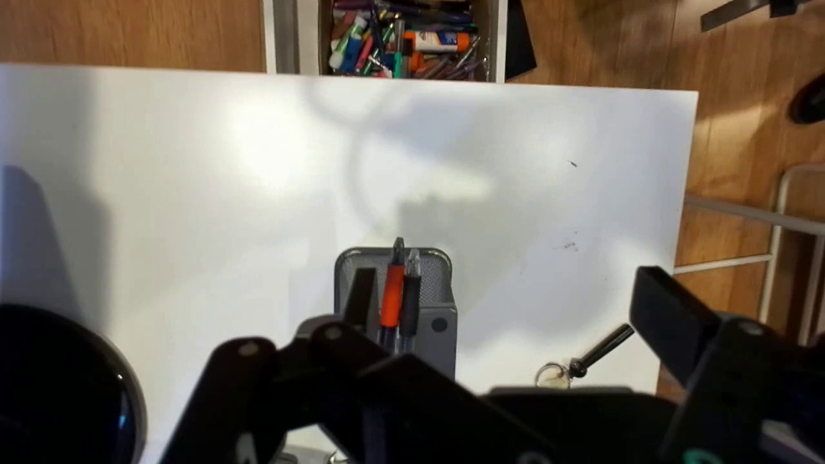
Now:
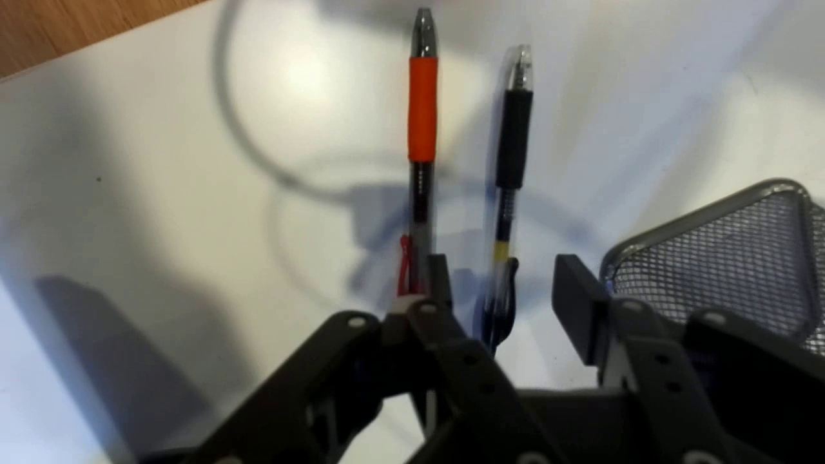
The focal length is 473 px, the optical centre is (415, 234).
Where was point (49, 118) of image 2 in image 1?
[65, 88]
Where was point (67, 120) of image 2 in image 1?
[74, 93]
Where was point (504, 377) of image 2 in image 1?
on the gripper
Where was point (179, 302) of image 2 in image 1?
[85, 208]
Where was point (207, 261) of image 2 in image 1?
[113, 190]
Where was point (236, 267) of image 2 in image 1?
[128, 199]
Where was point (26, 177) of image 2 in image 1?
[35, 111]
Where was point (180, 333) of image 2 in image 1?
[76, 227]
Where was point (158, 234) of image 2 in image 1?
[92, 166]
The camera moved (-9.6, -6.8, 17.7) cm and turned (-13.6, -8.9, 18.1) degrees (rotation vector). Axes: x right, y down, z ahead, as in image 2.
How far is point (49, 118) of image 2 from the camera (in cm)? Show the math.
In image 1: (65, 88)
Lens distortion: small
Without the rotation = (65, 88) rotated by (13.6, 8.9, -18.1) degrees = (104, 85)
Shift in x = 104 − 49 = 55 px
Pixels from centre = 104 − 415 = -311 px
Depth = (focal length × move right − pixels from centre × move ahead) / shift = (473 × (-9.6) − (-311) × 17.7) / 55 = (-4540.8 − (-5504.7)) / 55 = 963.9 / 55 = 17.5 cm
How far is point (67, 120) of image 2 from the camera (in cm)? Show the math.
In image 1: (74, 93)
Lens distortion: small
Without the rotation = (74, 93) rotated by (13.6, 8.9, -18.1) degrees = (113, 87)
Shift in x = 113 − 67 = 46 px
Pixels from centre = 113 − 415 = -302 px
Depth = (focal length × move right − pixels from centre × move ahead) / shift = (473 × (-9.6) − (-302) × 17.7) / 46 = (-4540.8 − (-5345.4)) / 46 = 804.6 / 46 = 17.5 cm
